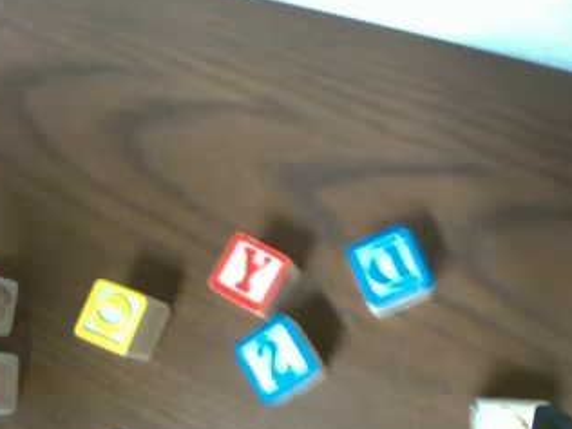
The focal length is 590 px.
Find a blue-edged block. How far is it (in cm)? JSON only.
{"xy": [388, 265], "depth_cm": 26.6}
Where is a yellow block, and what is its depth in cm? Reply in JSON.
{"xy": [114, 305], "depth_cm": 28.1}
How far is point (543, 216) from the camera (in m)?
0.292
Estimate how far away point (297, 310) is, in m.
0.298
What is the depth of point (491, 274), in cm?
28.8
